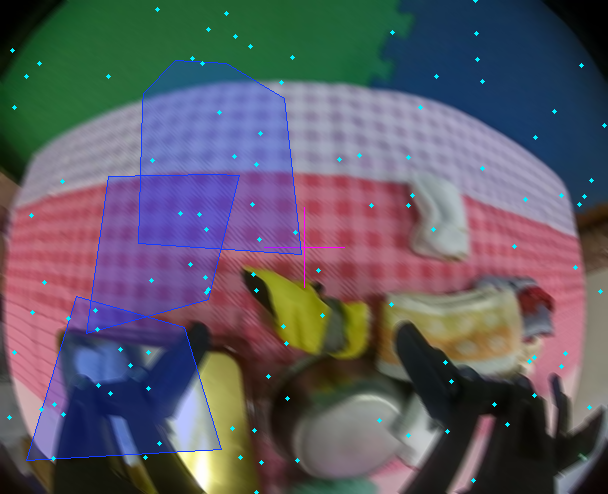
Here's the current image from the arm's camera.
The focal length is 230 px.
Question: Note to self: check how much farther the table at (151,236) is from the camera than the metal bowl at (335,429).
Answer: 5.7 cm.

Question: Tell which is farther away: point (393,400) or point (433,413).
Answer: Point (393,400), I'd say.

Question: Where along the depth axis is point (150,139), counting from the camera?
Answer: About 19.8 cm from the camera.

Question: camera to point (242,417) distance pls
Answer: Its depth is about 11.7 cm.

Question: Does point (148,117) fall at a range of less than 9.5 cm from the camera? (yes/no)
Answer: No.

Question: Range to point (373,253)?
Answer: About 19.4 cm from the camera.

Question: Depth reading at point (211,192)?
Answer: Point (211,192) sits about 19.2 cm away.

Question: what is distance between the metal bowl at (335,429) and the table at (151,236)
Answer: Just about 21.3 cm.

